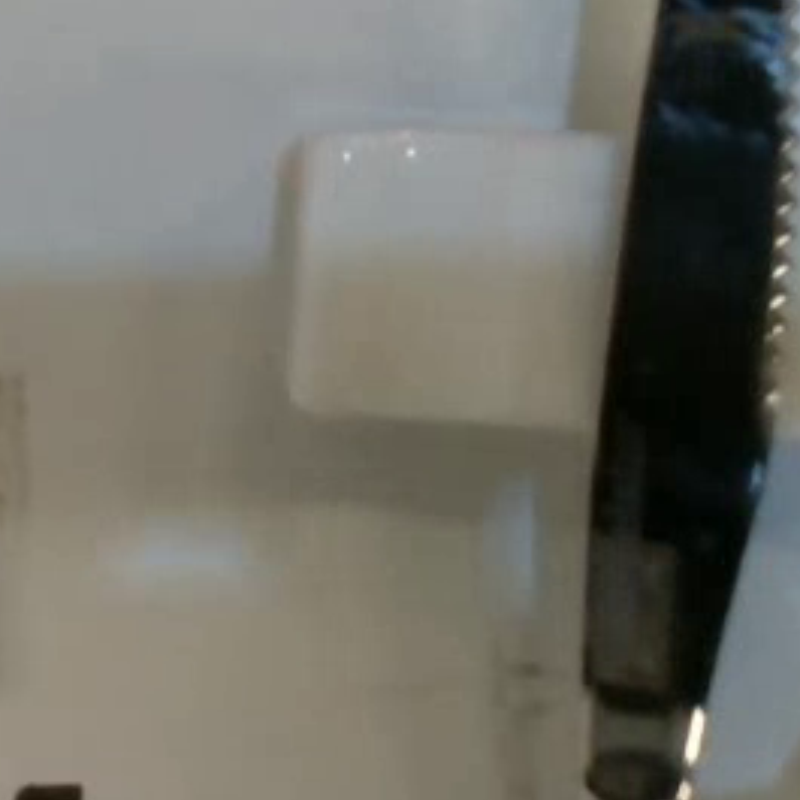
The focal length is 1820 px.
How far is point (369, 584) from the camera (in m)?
0.22
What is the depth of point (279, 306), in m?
0.21
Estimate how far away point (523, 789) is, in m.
0.22
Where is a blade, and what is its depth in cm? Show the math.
Position in the image: (710, 197)
Edges: (616, 289), (784, 309)
Size in pixels = √((784 − 616)² + (309 − 289)²) = 169 px
Physical size ≈ 1.7 cm
Distance = focal length × physical size / size in pixels = 1820 × 1.7 / 169 = 18.3 cm
